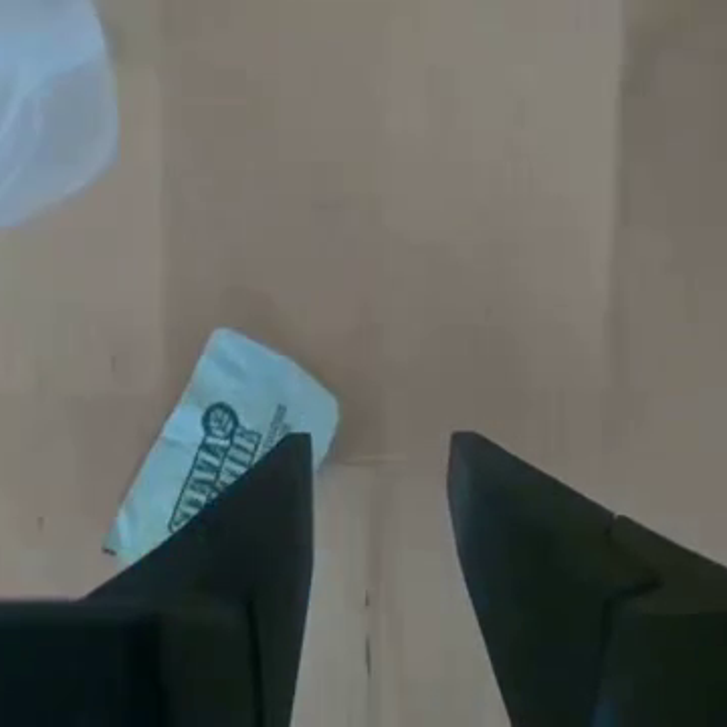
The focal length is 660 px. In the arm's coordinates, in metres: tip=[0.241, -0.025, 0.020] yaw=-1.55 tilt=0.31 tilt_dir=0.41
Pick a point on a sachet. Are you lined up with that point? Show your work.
Sachet: pixel (215, 463)
Going straight down, the gripper lands at: (382, 436)
Offset right in the picture ~ -0.038 m
Offset up in the picture ~ -0.006 m
Picture right, in the arm's axes = (cos(yaw), sin(yaw)) = (cos(-1.55), sin(-1.55)) = (0.021, -1.000)
Picture up, in the arm's axes = (-sin(yaw), cos(yaw)) = (1.000, 0.021)
Move = offset right * picture right + offset up * picture up = -0.038 * (0.021, -1.000) + (-0.006) * (1.000, 0.021) = (-0.007, 0.038) m
New position = tip + move = (0.241, -0.025) + (-0.007, 0.038) = (0.234, 0.013) m
Length of the move = sqrt((-0.007)**2 + 0.038**2) = 0.039 m
Lined up (within 0.02 m)? 0.039 >= 0.02, so no
